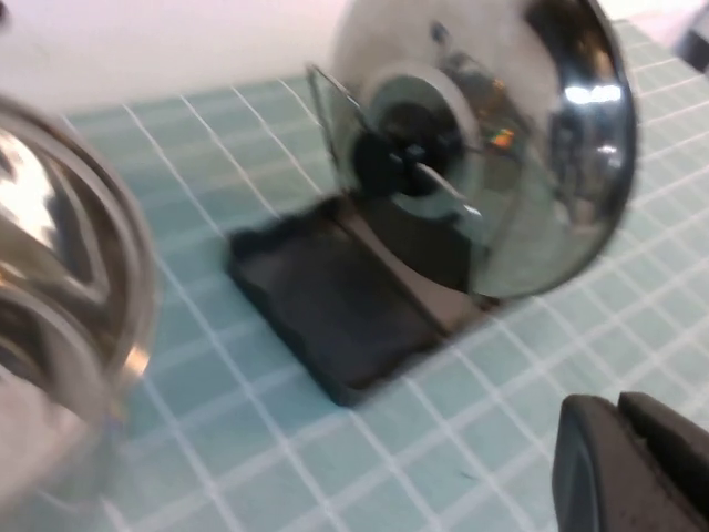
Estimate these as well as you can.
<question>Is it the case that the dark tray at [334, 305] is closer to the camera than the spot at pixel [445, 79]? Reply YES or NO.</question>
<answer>NO</answer>
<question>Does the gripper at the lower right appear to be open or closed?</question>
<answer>It appears closed.</answer>
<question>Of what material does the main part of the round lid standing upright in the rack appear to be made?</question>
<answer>The main part of the lid appears to be made of transparent glass.</answer>
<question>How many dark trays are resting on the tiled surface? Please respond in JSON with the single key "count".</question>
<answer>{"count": 1}</answer>
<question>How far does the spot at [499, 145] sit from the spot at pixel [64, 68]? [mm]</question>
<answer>337 mm</answer>
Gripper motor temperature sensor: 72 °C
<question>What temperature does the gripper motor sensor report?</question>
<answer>The gripper motor sensor reports a temperature of 72 °C.</answer>
